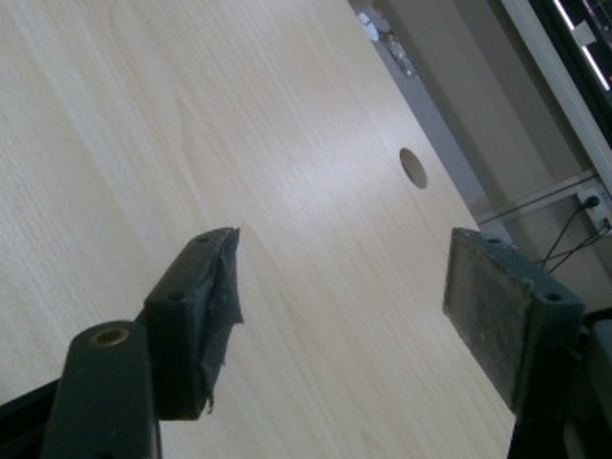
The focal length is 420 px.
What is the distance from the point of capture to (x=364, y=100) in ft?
1.448

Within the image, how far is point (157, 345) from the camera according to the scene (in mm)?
69

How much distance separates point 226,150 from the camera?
26.8cm

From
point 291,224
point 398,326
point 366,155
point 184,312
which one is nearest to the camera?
point 184,312

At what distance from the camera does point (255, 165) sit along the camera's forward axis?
0.283 metres

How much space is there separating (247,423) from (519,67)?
1.126 metres

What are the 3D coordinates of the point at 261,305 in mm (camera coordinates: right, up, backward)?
(-26, -44, -243)

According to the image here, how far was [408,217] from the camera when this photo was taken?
0.415m

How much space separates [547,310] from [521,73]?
3.831 ft

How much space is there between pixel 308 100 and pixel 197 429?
271 mm

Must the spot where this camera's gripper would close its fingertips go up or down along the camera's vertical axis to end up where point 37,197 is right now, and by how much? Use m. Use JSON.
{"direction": "up", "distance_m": 0.020}

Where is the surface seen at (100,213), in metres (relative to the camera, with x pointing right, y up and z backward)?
(-0.097, 0.008, -0.194)

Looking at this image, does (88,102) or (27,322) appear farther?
(88,102)

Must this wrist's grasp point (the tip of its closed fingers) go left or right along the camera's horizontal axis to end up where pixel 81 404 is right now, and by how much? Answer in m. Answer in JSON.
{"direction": "left", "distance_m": 0.036}

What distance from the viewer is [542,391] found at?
7.3 centimetres

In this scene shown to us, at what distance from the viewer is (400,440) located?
28.6 centimetres

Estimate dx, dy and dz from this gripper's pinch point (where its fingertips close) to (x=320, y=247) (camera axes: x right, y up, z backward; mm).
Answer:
(2, -7, -187)

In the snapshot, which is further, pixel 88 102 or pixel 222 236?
pixel 88 102

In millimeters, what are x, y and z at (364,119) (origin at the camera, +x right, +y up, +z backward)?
(59, 112, -423)

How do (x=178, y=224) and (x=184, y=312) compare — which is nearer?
(x=184, y=312)

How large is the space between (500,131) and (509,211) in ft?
0.720

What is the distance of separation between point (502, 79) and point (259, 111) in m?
0.996

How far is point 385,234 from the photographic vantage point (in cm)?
37.1

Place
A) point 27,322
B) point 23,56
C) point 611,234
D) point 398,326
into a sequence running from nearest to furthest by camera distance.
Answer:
point 27,322 < point 23,56 < point 398,326 < point 611,234

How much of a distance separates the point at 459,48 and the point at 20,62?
1.187 metres

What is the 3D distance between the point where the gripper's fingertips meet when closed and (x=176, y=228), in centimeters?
13.3

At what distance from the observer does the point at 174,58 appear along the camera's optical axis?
26.5 centimetres
